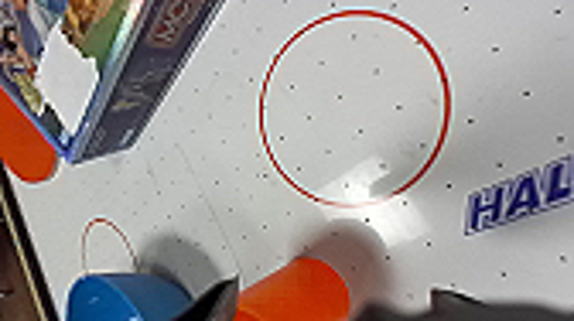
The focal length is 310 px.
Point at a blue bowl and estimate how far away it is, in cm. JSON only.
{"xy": [155, 298], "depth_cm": 25.7}
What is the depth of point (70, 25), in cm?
23.0
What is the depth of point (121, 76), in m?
0.23
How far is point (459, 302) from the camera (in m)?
0.09
